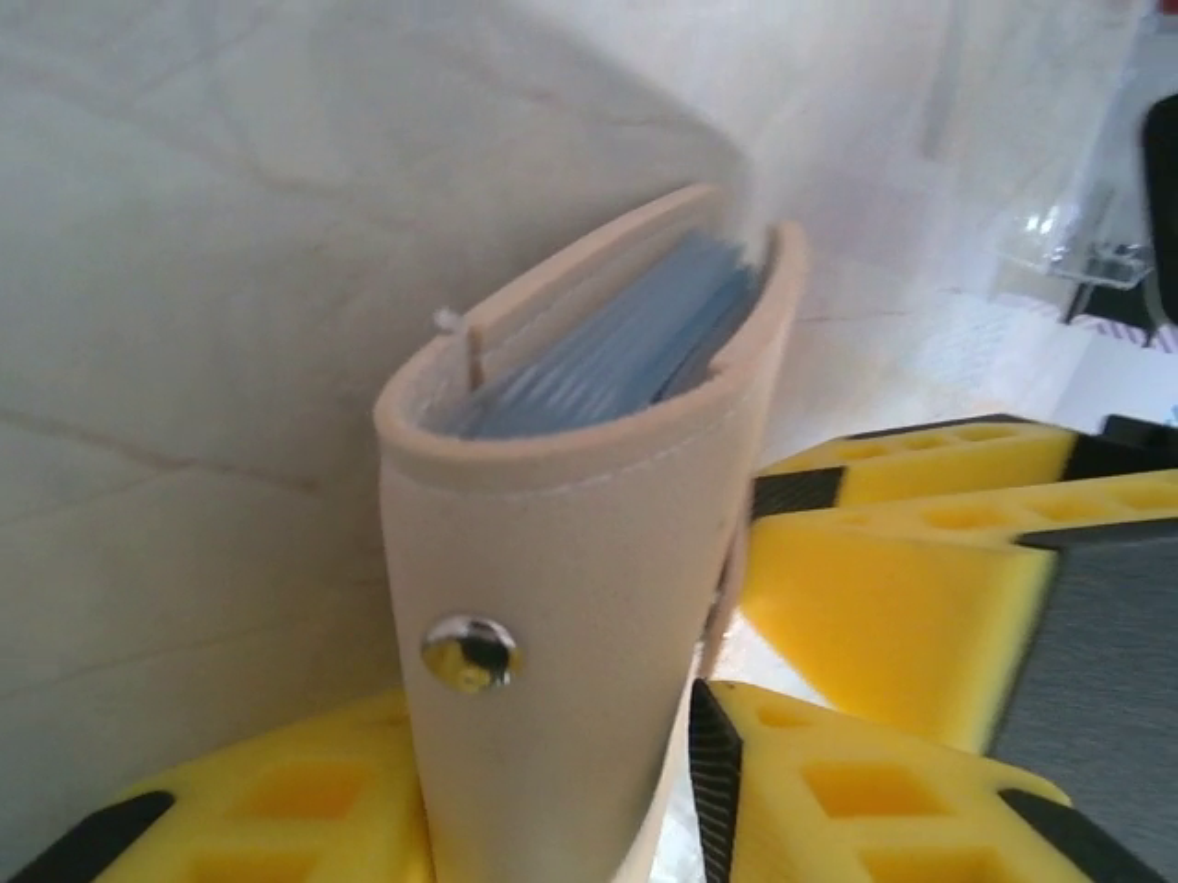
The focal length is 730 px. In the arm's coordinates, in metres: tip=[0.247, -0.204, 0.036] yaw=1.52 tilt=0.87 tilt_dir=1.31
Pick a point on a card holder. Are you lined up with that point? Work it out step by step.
Card holder: pixel (553, 552)
Going straight down, the gripper lands at: (477, 637)
Error right in the picture ~ -0.016 m (measured parallel to the ground, though from here the point appears right of the landing spot)
Error up in the picture ~ 0.048 m
Picture right, in the arm's axes = (cos(yaw), sin(yaw)) = (cos(1.52), sin(1.52)) = (0.051, 0.999)
Picture up, in the arm's axes = (-sin(yaw), cos(yaw)) = (-0.999, 0.051)
Move = error right * picture right + error up * picture up = -0.016 * (0.051, 0.999) + 0.048 * (-0.999, 0.051) = (-0.049, -0.014) m
Target = tip + move = (0.247, -0.204) + (-0.049, -0.014) = (0.198, -0.218) m
Distance to move = sqrt((-0.049)**2 + (-0.014)**2) = 0.051 m
Lined up (within 0.02 m)? 0.051 >= 0.02, so no
